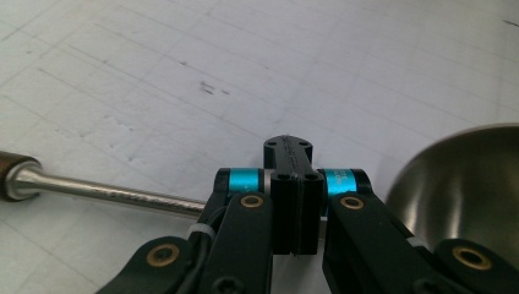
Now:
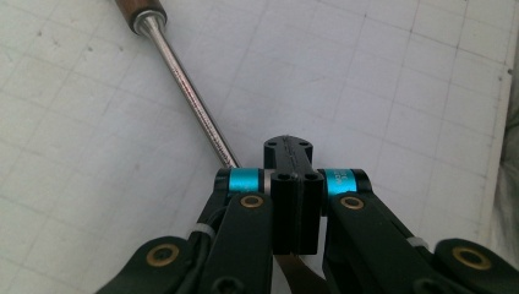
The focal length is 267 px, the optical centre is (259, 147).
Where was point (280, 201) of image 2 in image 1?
on the gripper
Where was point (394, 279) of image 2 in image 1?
on the gripper
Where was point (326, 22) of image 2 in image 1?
hidden
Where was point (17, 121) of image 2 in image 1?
out of view
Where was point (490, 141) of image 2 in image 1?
out of view
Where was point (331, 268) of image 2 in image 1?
on the gripper
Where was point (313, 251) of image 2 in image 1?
on the gripper
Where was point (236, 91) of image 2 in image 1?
hidden
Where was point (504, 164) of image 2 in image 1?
out of view
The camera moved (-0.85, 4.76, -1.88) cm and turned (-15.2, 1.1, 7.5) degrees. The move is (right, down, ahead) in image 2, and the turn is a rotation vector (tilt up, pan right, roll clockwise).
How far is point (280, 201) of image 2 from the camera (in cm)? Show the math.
Same point in image 1: it moves with the camera, so can't triangulate
Estimated depth ~ 7.3 cm
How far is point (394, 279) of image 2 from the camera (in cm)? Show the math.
Same point in image 1: it moves with the camera, so can't triangulate
Estimated depth ~ 4.5 cm
